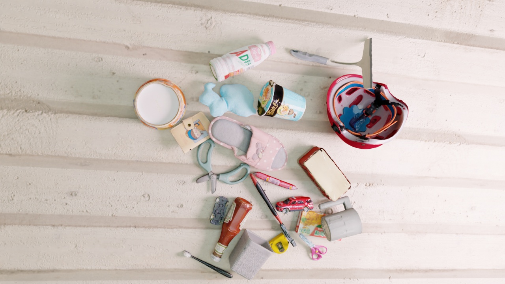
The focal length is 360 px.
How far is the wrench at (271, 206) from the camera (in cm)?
113.4
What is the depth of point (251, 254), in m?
1.069
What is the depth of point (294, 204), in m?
1.121
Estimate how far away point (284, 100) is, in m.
1.020
